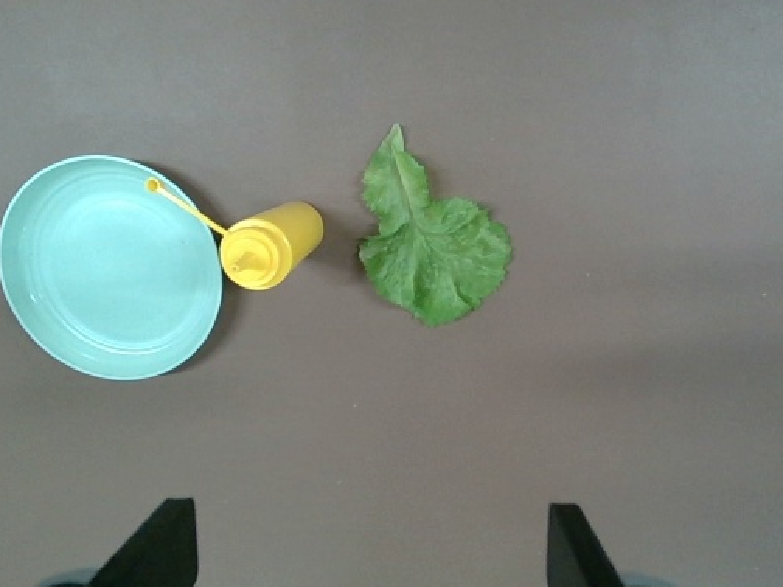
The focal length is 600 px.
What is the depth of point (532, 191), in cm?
51.2
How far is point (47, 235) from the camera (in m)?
0.529
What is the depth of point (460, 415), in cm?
56.2
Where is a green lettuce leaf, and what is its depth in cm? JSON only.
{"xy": [435, 260], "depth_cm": 51.9}
